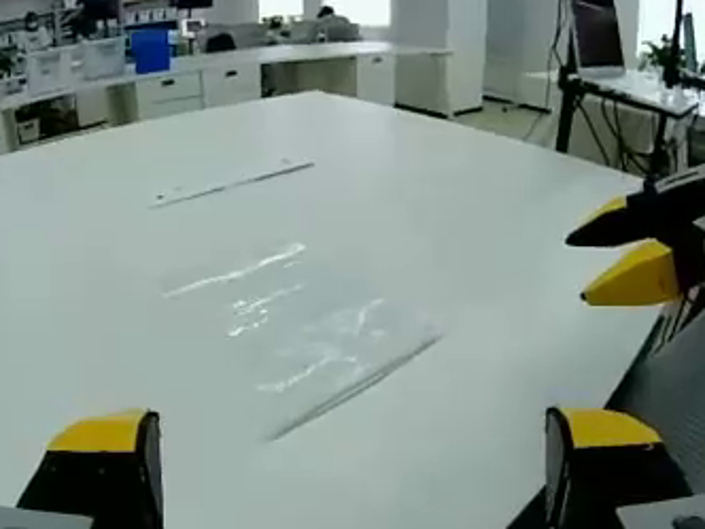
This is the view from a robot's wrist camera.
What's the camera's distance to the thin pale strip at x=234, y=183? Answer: 0.67 m
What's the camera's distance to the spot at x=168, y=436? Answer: 0.27 m
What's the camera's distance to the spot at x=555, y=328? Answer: 0.38 m
